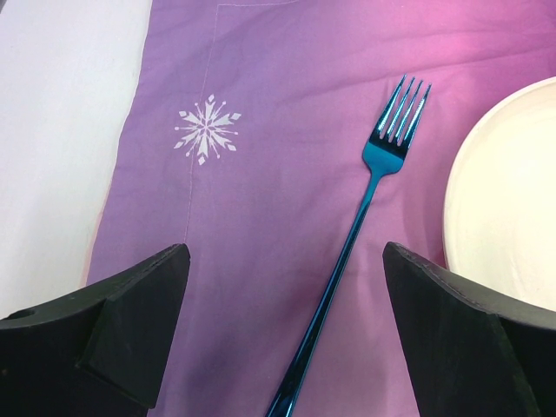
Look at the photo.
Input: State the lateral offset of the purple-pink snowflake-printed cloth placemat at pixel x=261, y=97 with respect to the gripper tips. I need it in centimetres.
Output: 1.5 left
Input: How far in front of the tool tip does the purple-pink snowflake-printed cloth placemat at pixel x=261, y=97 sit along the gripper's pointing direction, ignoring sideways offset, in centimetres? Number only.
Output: 10.6
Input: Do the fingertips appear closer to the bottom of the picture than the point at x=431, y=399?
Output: No.
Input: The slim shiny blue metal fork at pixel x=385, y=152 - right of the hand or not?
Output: Yes.
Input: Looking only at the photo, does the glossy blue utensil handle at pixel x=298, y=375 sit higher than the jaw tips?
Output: No.
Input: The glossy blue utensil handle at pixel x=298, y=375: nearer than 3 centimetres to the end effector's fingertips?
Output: No.
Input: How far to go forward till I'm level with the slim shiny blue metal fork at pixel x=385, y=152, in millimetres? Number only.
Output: 67
